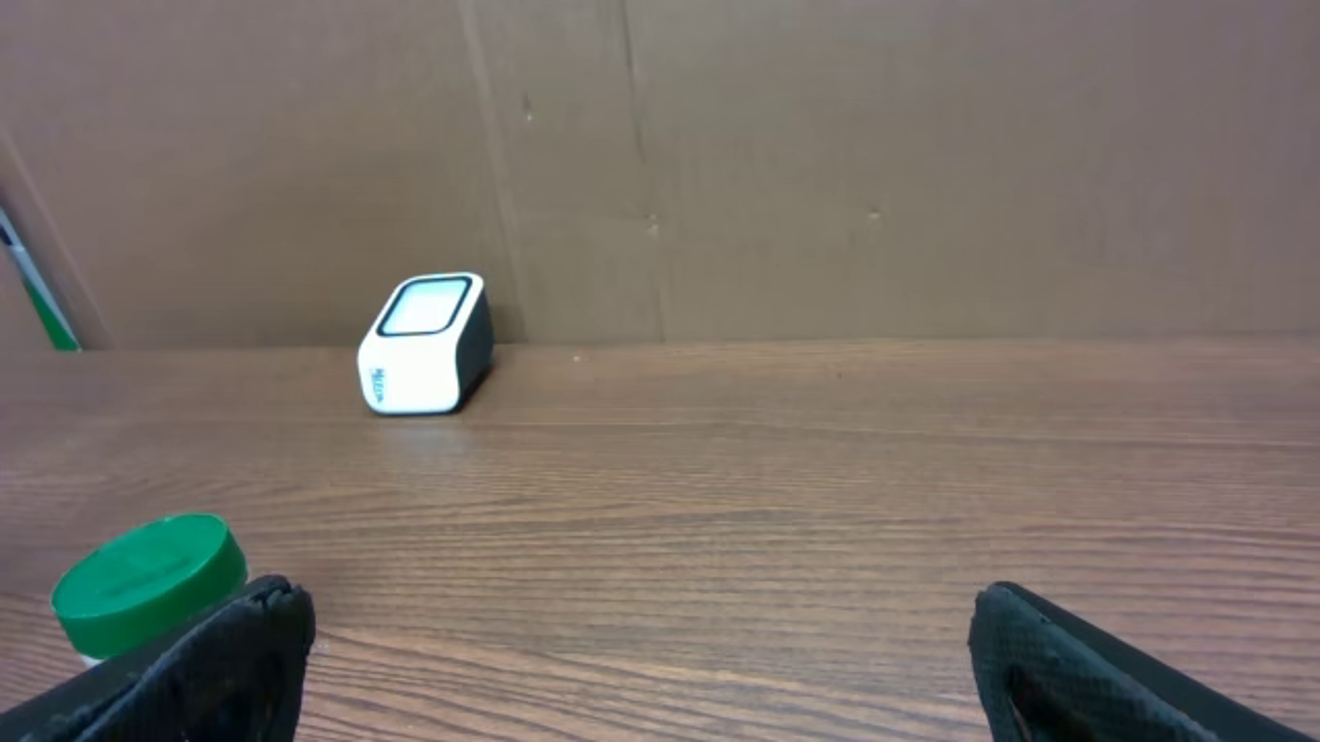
Starting at the camera, which would the arm touch after the shorter straight move, the scanner or the jar? Answer in JSON.
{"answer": "the jar"}

With y measured upward from the image's bottom edge, which of the scanner or the jar comes first when sorting by y descending? Answer in JSON.
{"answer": "the scanner"}

Once the image is turned upside down by a half-turn rotation, is the scanner on the left or right of the jar? Answer in JSON.
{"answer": "left"}

Is the x-value of the scanner larger than that of the jar in the image? Answer in JSON.
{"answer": "yes"}

In image coordinates where y increases downward, which object has the smaller y value: the scanner or the jar? Answer in JSON.
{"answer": "the scanner"}

